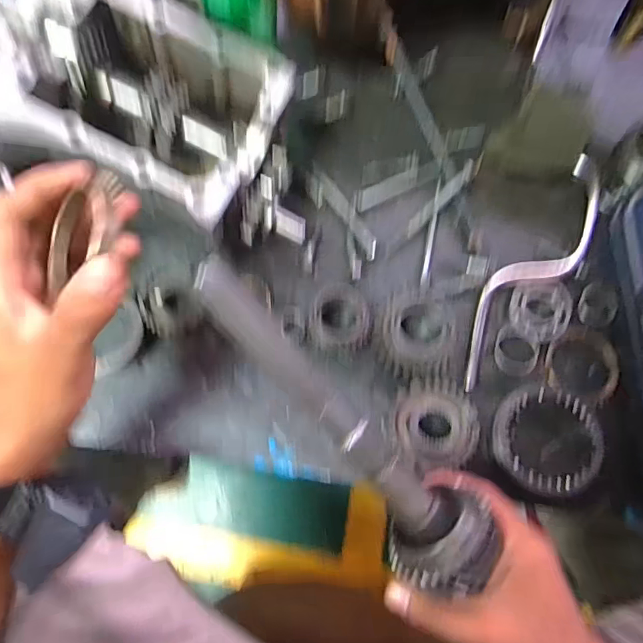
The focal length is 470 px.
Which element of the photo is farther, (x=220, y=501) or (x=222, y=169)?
(x=220, y=501)

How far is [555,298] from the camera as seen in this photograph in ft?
1.329

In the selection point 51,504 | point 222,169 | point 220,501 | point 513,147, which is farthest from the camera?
point 220,501

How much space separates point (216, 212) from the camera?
1.084 feet

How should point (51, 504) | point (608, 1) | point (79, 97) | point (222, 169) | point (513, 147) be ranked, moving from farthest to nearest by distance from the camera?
point (608, 1)
point (513, 147)
point (79, 97)
point (222, 169)
point (51, 504)

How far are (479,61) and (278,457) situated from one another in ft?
1.457

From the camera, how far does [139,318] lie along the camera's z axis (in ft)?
1.253

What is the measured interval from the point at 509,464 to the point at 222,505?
2.709 ft

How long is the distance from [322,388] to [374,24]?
1.062 feet

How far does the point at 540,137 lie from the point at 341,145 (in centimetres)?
18.2

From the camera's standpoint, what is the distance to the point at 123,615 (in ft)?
1.206

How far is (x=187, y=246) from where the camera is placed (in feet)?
1.376

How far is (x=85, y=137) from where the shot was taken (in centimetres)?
32.7

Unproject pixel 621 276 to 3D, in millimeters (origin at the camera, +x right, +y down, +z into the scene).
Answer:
(243, -36, 390)

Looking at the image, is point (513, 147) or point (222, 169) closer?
point (222, 169)

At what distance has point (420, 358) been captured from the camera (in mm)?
382

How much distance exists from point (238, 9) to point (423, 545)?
396 millimetres

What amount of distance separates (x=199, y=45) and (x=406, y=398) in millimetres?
314

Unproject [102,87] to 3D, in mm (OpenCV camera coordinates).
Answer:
(-175, -184, 377)

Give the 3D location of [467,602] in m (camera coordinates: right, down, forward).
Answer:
(0.084, 0.165, 0.267)

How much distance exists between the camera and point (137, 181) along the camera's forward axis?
1.082 ft

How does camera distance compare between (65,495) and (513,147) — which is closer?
(65,495)

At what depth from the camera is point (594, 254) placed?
0.421 meters
